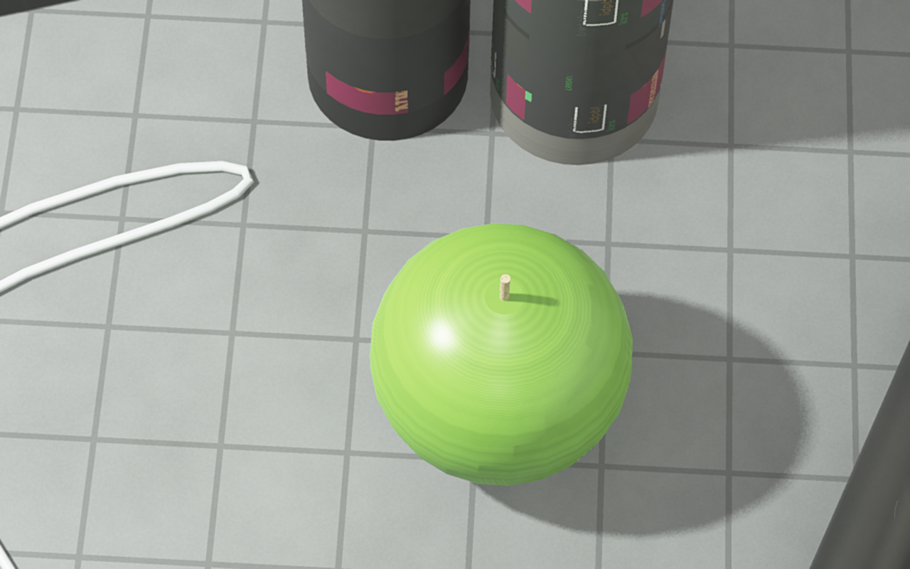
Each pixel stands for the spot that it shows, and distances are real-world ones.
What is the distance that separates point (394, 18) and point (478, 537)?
14.5cm

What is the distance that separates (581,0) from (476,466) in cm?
12.8

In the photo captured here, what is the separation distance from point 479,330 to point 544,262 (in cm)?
2.7

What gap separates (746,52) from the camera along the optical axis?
2.718 feet

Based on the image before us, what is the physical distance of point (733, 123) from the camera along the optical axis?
2.678 feet

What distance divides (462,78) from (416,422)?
13.2 cm

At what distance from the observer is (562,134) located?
2.605ft

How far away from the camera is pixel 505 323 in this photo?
0.71 metres

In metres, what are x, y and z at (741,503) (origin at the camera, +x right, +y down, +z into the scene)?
(0.080, 0.061, 0.758)

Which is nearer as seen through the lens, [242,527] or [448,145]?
[242,527]

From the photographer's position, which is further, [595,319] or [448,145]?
[448,145]

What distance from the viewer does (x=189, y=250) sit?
794 millimetres

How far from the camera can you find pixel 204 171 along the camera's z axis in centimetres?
80.5

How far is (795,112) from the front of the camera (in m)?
0.82

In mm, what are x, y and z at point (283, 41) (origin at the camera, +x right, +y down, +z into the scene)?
(-52, -74, 828)

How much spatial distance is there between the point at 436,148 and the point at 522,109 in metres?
0.03

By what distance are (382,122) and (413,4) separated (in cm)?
6.1

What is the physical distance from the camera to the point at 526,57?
0.77 meters

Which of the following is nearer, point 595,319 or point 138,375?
point 595,319

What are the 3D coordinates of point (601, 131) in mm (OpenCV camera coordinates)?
(43, -45, 793)

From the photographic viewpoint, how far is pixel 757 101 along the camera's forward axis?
0.82m
